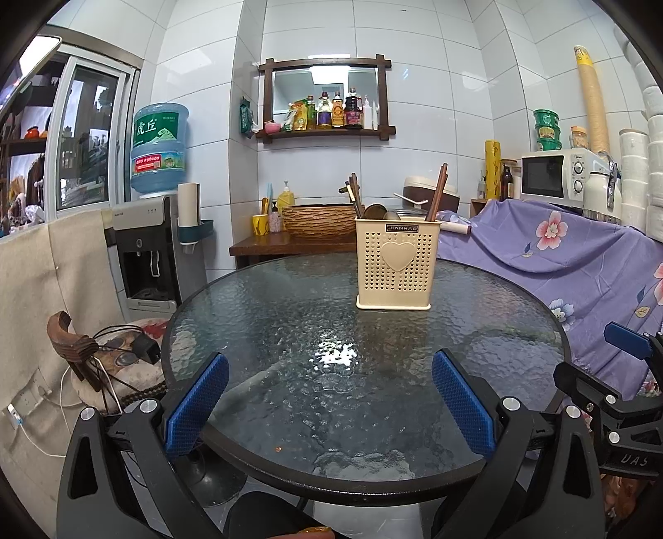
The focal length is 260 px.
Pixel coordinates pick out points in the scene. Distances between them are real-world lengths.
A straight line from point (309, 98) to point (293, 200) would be 61 cm long.
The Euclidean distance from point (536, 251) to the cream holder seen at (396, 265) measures 74 cm.
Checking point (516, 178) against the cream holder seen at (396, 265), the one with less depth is the cream holder seen at (396, 265).
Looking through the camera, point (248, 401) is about 24 cm away.
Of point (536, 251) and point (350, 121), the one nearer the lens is point (536, 251).
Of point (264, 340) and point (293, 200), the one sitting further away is point (293, 200).
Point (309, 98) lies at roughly 114 cm from the camera.
